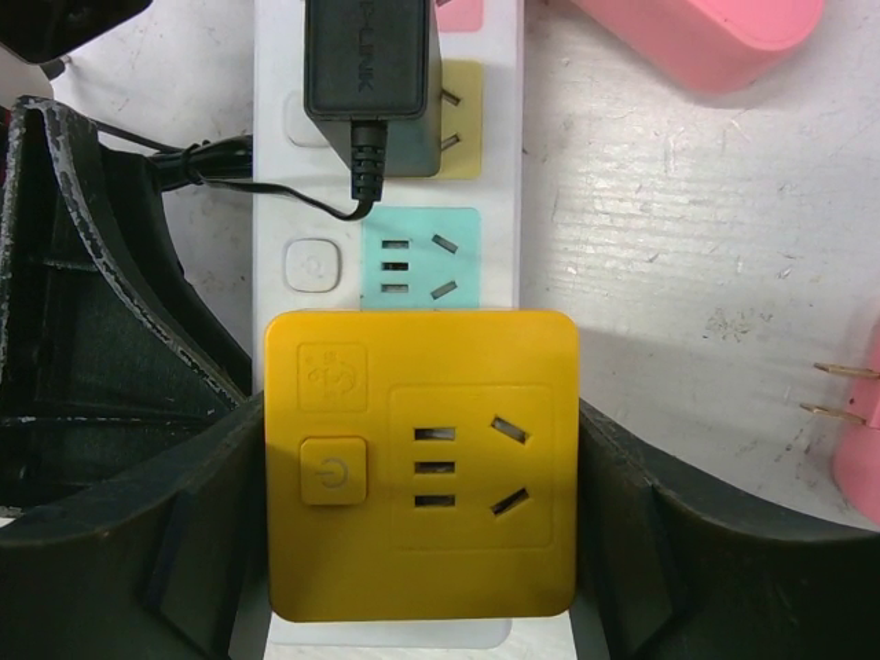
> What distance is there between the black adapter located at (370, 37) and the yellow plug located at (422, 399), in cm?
About 7.2 cm apart.
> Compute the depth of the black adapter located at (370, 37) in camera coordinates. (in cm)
11.8 cm or so.
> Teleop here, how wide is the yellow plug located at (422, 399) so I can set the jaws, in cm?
Approximately 5.7 cm.
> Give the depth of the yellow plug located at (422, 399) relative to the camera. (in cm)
About 11.0 cm from the camera.
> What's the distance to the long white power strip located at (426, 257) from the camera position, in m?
About 0.174 m.
